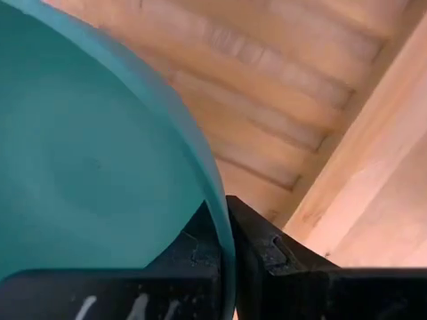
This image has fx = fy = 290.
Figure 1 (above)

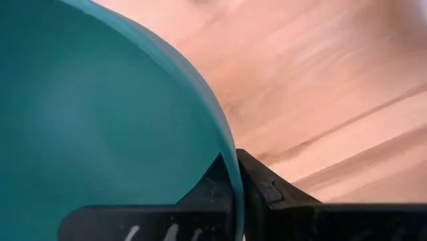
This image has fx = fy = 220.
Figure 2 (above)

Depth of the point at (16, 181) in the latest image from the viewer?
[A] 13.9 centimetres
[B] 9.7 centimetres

[A]

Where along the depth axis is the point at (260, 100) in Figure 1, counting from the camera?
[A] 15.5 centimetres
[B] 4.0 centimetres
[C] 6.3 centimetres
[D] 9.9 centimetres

[A]

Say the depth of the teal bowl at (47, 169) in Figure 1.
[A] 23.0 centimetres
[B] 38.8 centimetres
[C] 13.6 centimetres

[C]

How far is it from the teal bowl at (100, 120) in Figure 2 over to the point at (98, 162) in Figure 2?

3.0 centimetres

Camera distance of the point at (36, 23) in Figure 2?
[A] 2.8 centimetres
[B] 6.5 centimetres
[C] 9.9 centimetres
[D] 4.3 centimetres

[C]

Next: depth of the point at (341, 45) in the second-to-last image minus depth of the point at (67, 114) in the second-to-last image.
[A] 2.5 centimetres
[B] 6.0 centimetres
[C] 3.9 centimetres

[A]

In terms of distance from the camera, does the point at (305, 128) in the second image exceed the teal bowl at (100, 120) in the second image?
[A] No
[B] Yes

[B]

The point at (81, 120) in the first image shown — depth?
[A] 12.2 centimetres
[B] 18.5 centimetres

[A]

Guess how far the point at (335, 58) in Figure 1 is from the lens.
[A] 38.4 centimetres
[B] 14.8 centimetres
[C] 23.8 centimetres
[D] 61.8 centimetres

[B]

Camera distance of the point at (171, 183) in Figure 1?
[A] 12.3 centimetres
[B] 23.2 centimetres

[A]

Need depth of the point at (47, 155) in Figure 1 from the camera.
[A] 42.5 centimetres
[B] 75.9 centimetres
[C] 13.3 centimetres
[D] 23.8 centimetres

[C]

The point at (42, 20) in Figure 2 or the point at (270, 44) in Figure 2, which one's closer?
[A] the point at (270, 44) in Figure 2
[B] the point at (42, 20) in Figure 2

[B]

